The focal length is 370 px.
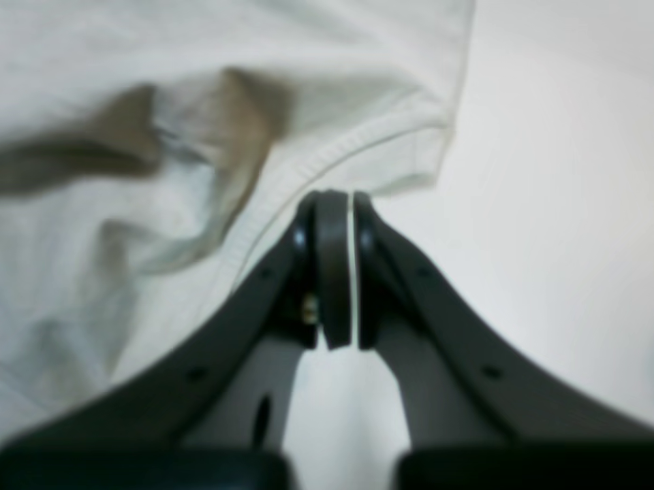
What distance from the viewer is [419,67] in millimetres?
144

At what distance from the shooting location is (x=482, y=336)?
0.066 m

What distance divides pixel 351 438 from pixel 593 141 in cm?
17.9

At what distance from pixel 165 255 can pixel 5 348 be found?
0.069 metres

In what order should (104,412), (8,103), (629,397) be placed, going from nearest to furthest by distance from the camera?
(104,412) → (8,103) → (629,397)

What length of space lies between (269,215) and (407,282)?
76mm

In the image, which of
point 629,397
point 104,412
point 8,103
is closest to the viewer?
point 104,412

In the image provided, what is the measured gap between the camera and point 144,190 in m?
0.142

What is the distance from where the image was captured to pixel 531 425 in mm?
47

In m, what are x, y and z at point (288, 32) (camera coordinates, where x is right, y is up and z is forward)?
(-0.014, 0.078, 0.138)

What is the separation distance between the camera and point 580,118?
15.4 cm

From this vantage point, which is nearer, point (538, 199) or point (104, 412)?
point (104, 412)

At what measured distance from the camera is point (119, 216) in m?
0.141

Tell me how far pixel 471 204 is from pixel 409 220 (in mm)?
28

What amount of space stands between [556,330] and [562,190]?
0.225ft

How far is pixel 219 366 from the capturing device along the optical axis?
0.202 feet

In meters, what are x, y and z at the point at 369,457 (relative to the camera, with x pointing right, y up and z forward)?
(0.022, -0.108, 0.188)

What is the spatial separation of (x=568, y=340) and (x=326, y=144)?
0.497ft

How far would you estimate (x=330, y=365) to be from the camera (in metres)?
0.175

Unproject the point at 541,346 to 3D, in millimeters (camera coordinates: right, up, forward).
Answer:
(106, -50, 177)

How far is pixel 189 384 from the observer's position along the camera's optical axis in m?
0.058

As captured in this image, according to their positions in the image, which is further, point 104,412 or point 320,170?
point 320,170

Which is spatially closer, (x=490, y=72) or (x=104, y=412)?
(x=104, y=412)
